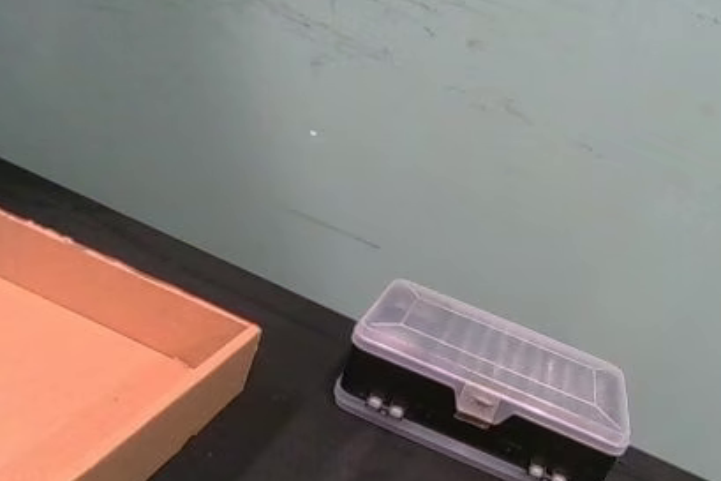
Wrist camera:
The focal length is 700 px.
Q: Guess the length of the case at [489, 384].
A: Approx. 15.6 centimeters
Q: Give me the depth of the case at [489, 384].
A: Approx. 36.7 centimeters
